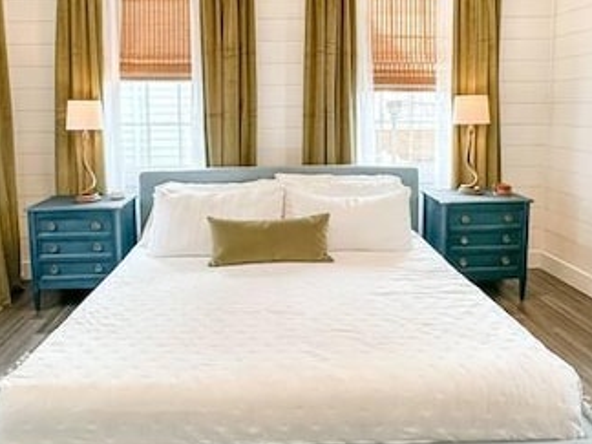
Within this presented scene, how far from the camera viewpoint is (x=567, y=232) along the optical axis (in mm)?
4157

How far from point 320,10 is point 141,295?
2.47 m

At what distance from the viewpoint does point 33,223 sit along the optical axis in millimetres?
3544

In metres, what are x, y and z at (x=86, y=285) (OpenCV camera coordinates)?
(-1.43, 0.41, 3.70)

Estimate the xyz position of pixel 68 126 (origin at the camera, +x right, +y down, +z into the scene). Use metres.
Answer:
(-1.59, -0.67, 3.62)

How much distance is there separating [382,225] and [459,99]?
50.1 inches

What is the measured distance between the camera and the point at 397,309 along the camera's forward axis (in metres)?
2.29

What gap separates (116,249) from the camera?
3.64 meters

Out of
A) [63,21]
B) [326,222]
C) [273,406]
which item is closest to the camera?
[273,406]

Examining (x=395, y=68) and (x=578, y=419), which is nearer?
(x=578, y=419)

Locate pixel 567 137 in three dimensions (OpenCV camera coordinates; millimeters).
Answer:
(2062, -657, 4030)

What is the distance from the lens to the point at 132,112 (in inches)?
158

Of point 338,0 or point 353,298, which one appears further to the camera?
point 338,0

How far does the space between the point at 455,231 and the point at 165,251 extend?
1985 millimetres

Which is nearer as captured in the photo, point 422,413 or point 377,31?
point 422,413

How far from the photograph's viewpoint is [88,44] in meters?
3.76

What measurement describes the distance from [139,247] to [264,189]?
33.2 inches

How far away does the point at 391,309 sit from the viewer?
229 cm

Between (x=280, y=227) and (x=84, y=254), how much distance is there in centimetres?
151

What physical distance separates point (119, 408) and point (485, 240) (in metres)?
2.83

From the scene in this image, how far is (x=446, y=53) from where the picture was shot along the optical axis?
13.1ft

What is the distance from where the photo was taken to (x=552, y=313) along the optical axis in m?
3.65

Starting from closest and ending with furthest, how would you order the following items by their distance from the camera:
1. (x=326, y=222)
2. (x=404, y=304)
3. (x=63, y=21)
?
(x=404, y=304) → (x=326, y=222) → (x=63, y=21)
